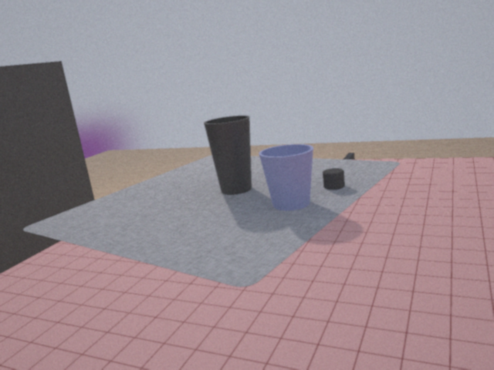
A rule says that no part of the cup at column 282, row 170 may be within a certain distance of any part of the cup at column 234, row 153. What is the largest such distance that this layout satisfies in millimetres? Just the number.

58

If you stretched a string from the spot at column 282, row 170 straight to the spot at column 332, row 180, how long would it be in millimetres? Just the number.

110

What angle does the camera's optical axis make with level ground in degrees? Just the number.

16

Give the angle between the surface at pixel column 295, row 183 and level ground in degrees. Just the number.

82

